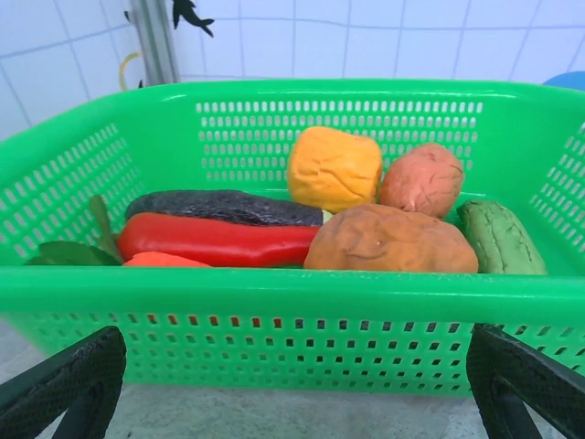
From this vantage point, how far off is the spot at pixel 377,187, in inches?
10.7 in
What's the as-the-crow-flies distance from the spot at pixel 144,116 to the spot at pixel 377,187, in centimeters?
19.5 cm
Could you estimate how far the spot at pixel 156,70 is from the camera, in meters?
0.520 m
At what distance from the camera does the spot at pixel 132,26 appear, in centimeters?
47.6 cm
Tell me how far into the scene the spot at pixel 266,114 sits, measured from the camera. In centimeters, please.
31.3 cm
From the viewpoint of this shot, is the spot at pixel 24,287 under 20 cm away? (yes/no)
yes
